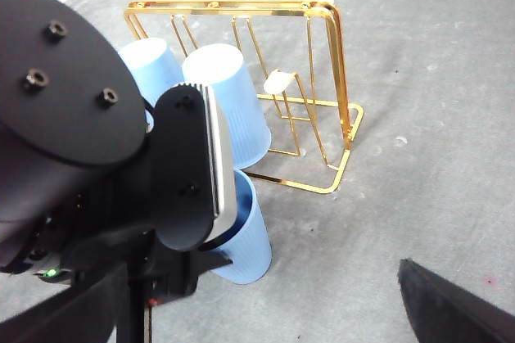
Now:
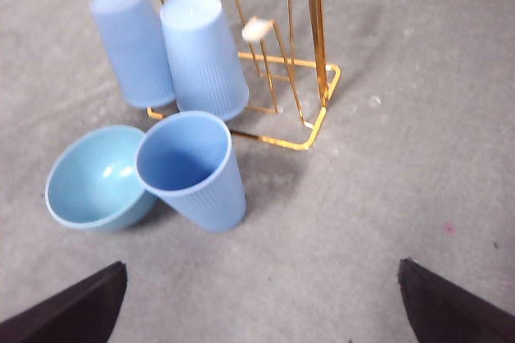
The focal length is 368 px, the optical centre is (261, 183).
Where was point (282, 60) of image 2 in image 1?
[302, 101]
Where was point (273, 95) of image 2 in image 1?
[295, 137]
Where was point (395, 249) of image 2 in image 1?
hidden
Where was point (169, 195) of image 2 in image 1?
hidden
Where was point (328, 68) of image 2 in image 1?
[351, 107]
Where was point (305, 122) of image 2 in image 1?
[329, 165]
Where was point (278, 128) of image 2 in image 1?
[302, 171]
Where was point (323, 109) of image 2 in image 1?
[346, 151]
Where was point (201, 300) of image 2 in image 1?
out of view
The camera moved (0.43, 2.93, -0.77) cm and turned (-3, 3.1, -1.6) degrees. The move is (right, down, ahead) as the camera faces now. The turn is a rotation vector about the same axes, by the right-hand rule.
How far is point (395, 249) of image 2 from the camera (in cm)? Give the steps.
Same point in image 1: hidden, so can't triangulate
Depth: about 32.8 cm
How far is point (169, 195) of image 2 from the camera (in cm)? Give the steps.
Same point in image 1: hidden, so can't triangulate
Depth: about 28.1 cm
